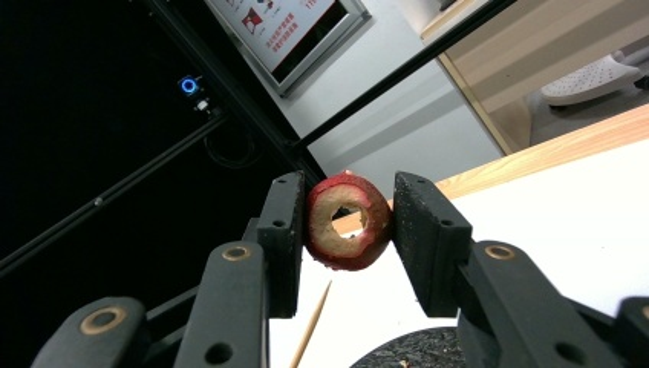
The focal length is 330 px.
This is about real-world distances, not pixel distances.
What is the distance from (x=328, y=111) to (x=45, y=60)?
110.3 cm

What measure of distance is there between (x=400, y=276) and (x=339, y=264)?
0.874 ft

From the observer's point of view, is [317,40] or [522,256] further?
[317,40]

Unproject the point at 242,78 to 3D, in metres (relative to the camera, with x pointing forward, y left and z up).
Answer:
(1.533, 0.374, 0.482)

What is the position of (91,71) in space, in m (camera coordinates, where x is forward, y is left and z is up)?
(1.229, 0.867, 0.418)

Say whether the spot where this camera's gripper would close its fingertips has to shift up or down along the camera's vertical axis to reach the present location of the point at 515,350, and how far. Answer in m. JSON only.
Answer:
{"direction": "down", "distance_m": 0.018}

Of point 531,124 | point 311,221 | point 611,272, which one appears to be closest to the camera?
point 311,221

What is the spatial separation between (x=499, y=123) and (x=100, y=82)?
1611mm

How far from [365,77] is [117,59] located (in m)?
1.011

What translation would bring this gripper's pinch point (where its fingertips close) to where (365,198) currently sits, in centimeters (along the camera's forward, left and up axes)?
(-0.5, -0.4, 0.2)

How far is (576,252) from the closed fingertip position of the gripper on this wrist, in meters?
0.208

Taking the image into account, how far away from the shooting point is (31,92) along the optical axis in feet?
3.595

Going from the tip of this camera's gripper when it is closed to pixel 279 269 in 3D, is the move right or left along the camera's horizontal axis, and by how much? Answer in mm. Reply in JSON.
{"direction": "left", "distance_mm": 19}

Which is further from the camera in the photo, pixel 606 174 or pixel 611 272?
pixel 606 174

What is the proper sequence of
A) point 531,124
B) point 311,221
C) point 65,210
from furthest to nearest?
point 531,124 > point 65,210 > point 311,221

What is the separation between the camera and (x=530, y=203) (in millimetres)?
300

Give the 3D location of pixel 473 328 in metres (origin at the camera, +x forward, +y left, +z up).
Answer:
(0.068, -0.031, -0.030)

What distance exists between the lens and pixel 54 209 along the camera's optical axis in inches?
41.19

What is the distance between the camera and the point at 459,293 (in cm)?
7.3

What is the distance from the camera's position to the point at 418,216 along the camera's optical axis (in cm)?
8.6

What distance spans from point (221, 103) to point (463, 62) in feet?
3.431

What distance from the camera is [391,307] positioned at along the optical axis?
318mm

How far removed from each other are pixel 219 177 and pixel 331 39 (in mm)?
771

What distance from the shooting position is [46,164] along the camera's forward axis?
3.508 ft

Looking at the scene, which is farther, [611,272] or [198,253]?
[198,253]

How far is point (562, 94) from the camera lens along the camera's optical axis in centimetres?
159.2

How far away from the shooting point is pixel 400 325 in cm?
28.9
